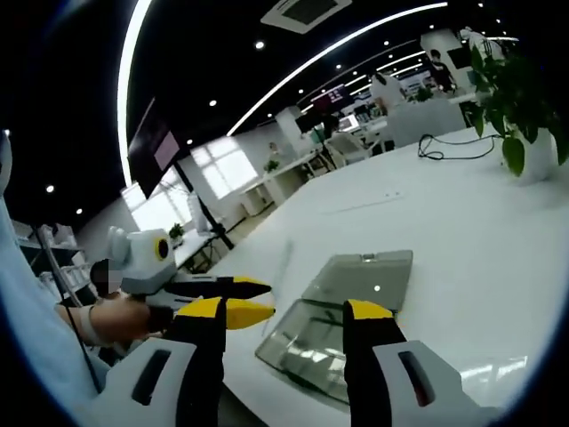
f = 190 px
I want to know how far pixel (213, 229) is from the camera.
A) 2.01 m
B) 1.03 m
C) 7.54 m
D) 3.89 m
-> B) 1.03 m
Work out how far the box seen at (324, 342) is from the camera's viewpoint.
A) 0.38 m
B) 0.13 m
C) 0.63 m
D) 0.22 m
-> D) 0.22 m
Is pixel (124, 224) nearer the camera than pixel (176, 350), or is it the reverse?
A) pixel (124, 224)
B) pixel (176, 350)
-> B) pixel (176, 350)
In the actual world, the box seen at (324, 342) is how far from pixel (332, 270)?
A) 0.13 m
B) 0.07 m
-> A) 0.13 m
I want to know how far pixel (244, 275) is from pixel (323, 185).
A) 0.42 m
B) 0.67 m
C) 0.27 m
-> B) 0.67 m
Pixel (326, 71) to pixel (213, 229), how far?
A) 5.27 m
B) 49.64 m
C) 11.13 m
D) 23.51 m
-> A) 5.27 m
